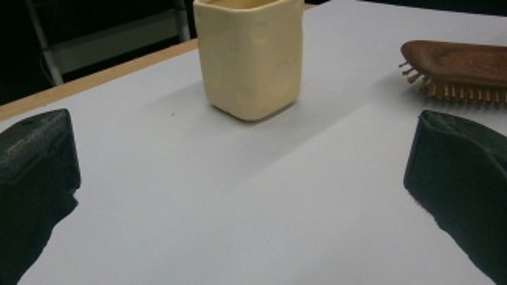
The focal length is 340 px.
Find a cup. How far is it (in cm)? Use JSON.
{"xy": [249, 48], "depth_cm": 28.2}
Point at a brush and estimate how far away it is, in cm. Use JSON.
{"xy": [476, 65], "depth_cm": 31.0}
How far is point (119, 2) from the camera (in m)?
1.80
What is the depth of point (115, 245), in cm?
22.3
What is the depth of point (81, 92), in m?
0.44
